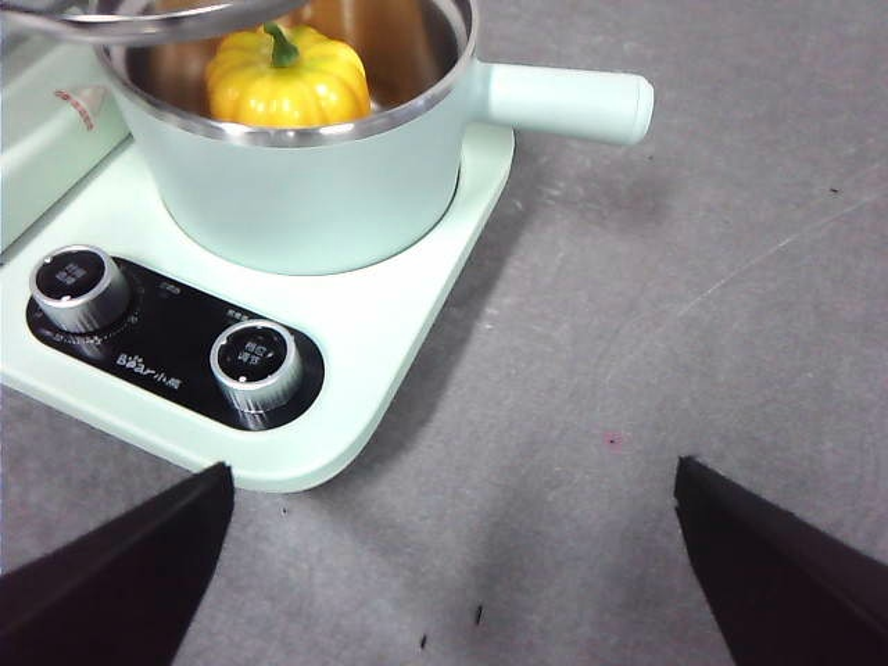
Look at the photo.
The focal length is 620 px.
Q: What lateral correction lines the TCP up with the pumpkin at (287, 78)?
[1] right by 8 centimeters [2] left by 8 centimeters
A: 2
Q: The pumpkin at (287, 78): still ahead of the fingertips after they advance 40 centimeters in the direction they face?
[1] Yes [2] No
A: 2
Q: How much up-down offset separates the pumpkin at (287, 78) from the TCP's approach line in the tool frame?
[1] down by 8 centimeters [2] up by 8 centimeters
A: 2
